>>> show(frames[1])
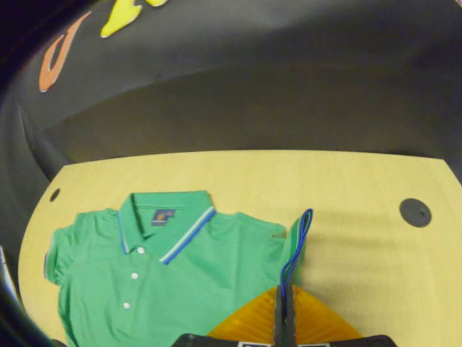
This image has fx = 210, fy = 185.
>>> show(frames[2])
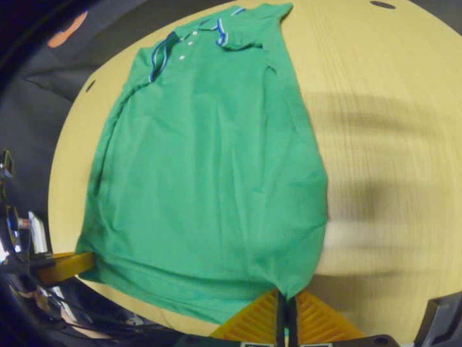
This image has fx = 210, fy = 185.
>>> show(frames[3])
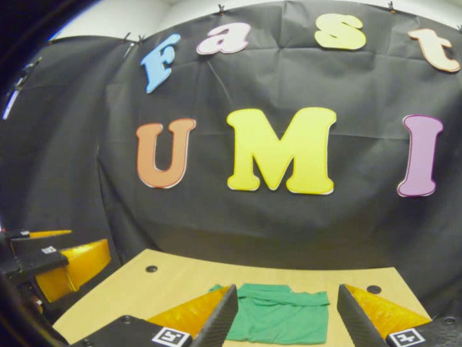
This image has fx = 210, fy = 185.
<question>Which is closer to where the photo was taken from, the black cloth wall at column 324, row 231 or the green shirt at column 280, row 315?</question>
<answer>The green shirt.</answer>
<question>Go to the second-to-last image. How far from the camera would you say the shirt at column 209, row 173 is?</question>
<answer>It's roughly 8 inches from the lens.</answer>
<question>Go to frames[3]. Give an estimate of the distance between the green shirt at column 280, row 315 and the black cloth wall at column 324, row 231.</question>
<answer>I'd say 14 inches.</answer>
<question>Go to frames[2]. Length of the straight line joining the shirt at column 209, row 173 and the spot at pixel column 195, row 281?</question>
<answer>roughly 5 inches</answer>
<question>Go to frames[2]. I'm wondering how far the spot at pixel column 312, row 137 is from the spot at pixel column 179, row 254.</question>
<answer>They're about 7 inches apart.</answer>
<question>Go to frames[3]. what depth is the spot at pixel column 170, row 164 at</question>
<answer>Close to 31 inches.</answer>
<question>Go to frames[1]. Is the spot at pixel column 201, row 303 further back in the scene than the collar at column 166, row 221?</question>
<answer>No.</answer>
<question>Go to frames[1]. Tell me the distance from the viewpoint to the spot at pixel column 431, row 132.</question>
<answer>It's about 9 inches away.</answer>
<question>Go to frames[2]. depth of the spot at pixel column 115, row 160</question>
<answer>The spot at pixel column 115, row 160 sits about 11 inches away.</answer>
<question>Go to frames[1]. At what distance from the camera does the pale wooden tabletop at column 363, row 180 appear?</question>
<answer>About 11 inches.</answer>
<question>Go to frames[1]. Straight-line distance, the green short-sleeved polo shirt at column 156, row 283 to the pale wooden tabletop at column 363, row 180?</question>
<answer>Just about 14 inches.</answer>
